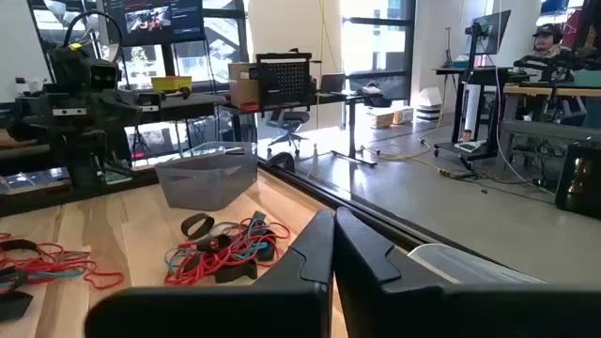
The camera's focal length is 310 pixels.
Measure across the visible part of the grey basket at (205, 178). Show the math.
True span ≈ 19.5 cm
Edge pixels: (164, 194), (256, 159)
Apparent span = sqrt((256 - 164)^2 + (194 - 159)^2) = 98 px
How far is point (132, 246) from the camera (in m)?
0.448
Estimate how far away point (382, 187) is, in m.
2.842
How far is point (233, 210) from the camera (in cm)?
54.7
